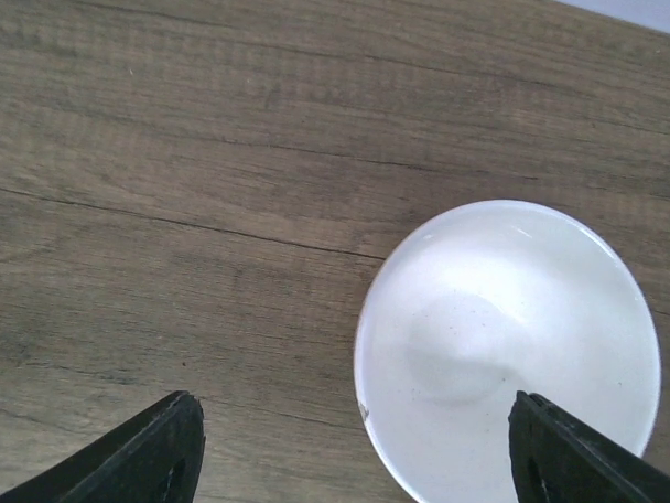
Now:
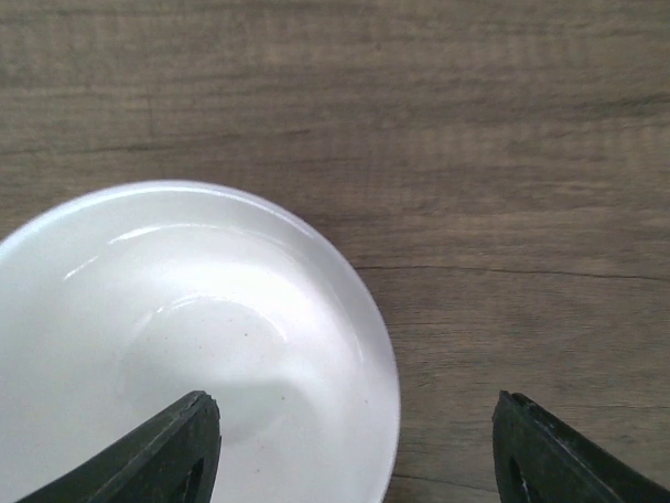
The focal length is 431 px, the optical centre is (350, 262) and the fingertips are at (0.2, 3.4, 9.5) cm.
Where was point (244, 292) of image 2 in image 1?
[491, 291]
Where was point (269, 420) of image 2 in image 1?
[491, 394]
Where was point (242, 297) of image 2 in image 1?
[488, 294]
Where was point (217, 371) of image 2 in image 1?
[461, 351]
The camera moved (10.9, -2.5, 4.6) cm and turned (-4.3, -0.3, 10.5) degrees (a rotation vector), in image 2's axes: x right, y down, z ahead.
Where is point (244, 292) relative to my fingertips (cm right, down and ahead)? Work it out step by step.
In image 1: (491, 291)
Lens distortion: small
Without the rotation = (491, 291) rotated by (4.3, 0.3, -10.5) degrees = (493, 232)
Parallax in x = 493 - 244 = 249 px
Pixels from centre = 493 - 350 = 143 px
Depth = (focal length · move right - pixels from centre · move ahead) / parallax = (431 · 10.9 - 143 · 4.6) / 249 = (4697.9 - 657.8) / 249 = 4040.1 / 249 = 16.2 cm
Right of the camera = (x - centre x) · depth / focal length = (244 - 350) · 16.2 / 431 = -4.0 cm
Down from the camera = (y - centre y) · depth / focal length = (292 - 262) · 16.2 / 431 = 1.1 cm
Offset = (right, down, depth) - fingertips = (-4.0, 1.1, 16.2) - (0.2, 3.4, 9.5) = (-4.2, -2.3, 6.7) cm
If I closed now, would that point be between the fingertips? no
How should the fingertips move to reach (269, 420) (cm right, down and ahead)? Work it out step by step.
In image 1: (491, 394)
Lens distortion: small
Without the rotation = (491, 394) rotated by (4.3, 0.3, -10.5) degrees = (509, 332)
Parallax in x = 509 - 269 = 240 px
Pixels from centre = 509 - 350 = 159 px
Depth = (focal length · move right - pixels from centre · move ahead) / parallax = (431 · 10.9 - 159 · 4.6) / 240 = (4697.9 - 731.4) / 240 = 3966.5 / 240 = 16.5 cm
Right of the camera = (x - centre x) · depth / focal length = (269 - 350) · 16.5 / 431 = -3.1 cm
Down from the camera = (y - centre y) · depth / focal length = (420 - 262) · 16.5 / 431 = 6.0 cm
Offset = (right, down, depth) - fingertips = (-3.1, 6.0, 16.5) - (0.2, 3.4, 9.5) = (-3.3, 2.6, 7.0) cm
If I closed now, would that point be between the fingertips? no
